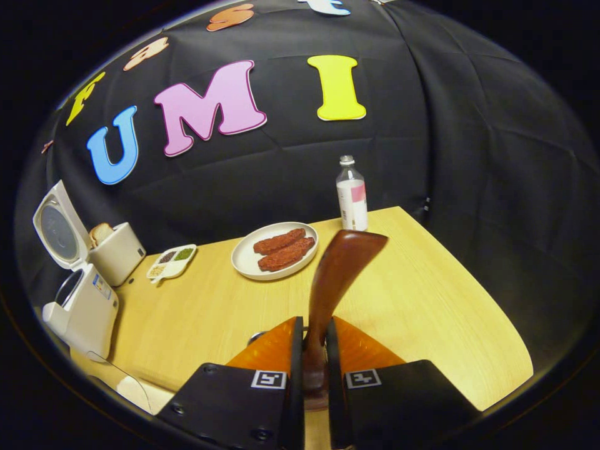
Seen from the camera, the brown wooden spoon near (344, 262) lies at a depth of 8 cm.
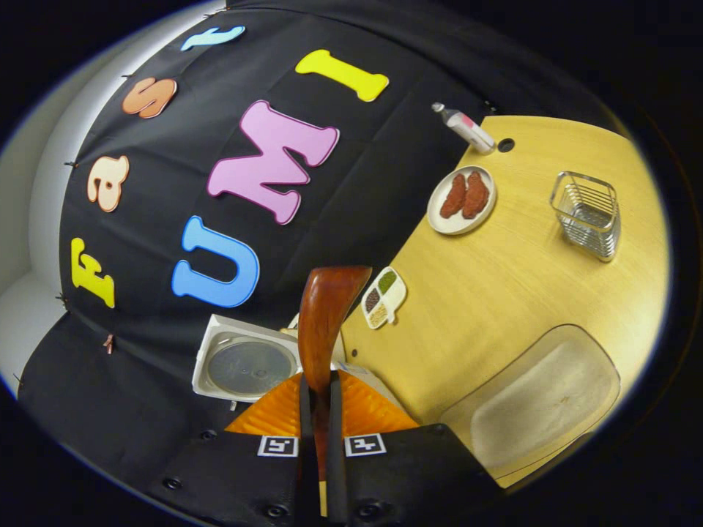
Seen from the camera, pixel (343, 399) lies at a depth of 10 cm.
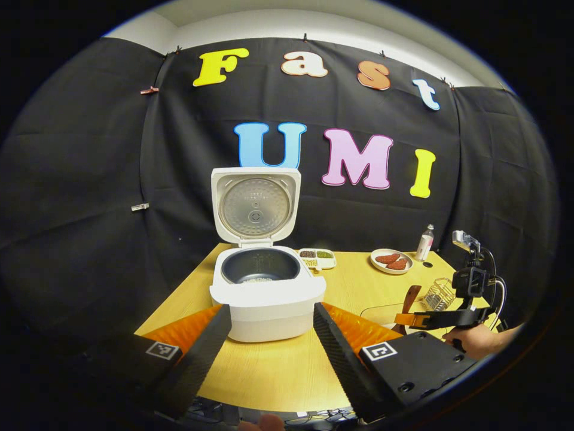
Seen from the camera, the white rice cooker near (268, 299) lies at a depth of 30 cm.
